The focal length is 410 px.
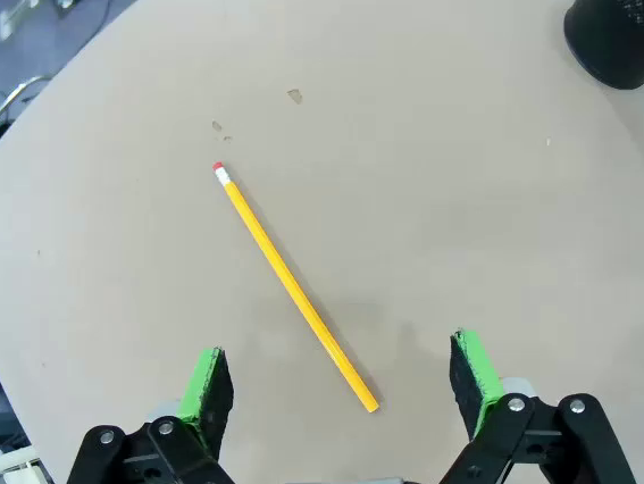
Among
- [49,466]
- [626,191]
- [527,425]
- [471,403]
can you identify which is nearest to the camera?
[527,425]

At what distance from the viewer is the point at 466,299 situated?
0.235m

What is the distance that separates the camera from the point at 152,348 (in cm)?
26.4

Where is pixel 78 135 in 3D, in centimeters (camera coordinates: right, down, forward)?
(-20.0, -8.7, 29.0)

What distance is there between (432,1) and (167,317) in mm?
292

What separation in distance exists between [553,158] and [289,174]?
0.173m

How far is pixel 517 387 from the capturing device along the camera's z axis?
0.107m

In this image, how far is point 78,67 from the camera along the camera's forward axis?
0.979 ft

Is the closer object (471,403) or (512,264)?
(471,403)

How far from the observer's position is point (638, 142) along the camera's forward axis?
0.731 ft

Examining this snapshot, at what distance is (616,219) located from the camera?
0.730 feet

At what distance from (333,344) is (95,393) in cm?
19.1

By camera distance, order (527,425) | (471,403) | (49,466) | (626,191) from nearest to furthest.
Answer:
(527,425) → (471,403) → (626,191) → (49,466)

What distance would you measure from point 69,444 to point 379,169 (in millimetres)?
328

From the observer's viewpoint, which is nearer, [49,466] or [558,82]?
[558,82]

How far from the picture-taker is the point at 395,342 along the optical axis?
23.9 cm

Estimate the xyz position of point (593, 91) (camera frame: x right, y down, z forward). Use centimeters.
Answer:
(19.1, -10.5, 23.1)

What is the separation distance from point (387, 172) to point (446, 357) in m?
0.119

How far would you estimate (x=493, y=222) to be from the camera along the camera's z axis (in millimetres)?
237

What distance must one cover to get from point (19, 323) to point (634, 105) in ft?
1.716

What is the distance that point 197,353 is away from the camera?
0.847 feet

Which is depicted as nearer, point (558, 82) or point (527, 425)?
point (527, 425)

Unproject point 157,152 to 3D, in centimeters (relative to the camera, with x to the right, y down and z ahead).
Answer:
(-11.9, -6.4, 27.6)
